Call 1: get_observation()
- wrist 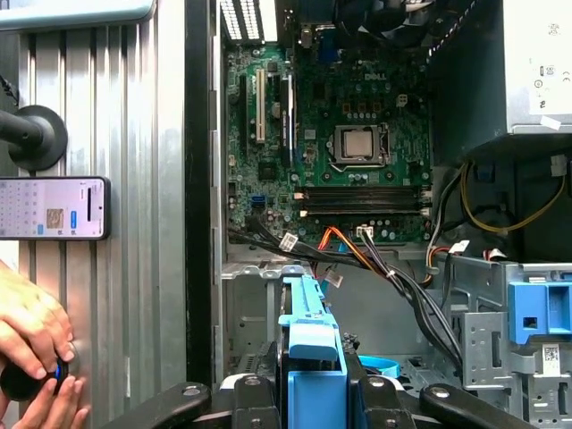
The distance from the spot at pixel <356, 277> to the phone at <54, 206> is 39 cm.
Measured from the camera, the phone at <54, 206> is 43 cm away.
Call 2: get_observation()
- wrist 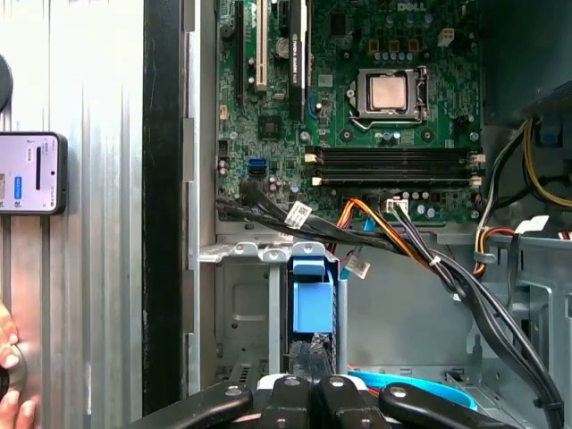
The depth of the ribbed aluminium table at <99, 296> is 35 cm.
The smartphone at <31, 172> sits 33 cm from the camera.
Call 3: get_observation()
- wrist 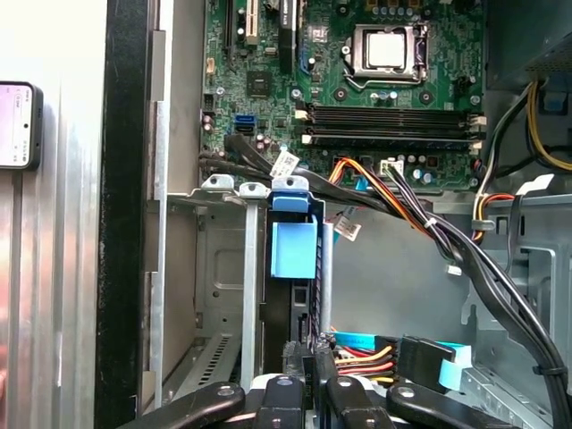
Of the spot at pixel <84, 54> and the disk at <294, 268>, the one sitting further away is the spot at pixel <84, 54>.
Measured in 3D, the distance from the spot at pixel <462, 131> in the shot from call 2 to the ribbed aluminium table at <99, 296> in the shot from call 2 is 38 cm.
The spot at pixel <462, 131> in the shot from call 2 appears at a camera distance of 33 cm.
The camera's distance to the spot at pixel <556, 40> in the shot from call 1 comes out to 28 cm.
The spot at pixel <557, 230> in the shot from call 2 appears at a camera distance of 33 cm.
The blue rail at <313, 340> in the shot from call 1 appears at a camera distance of 13 cm.
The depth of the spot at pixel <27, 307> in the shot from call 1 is 40 cm.
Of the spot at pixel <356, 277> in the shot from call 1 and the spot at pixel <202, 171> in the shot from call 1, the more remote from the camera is the spot at pixel <356, 277> in the shot from call 1.
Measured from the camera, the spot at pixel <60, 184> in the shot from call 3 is 32 cm away.
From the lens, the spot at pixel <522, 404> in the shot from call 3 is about 24 cm away.
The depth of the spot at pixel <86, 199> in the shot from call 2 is 35 cm.
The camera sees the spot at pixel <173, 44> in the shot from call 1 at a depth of 45 cm.
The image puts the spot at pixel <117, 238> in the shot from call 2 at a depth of 35 cm.
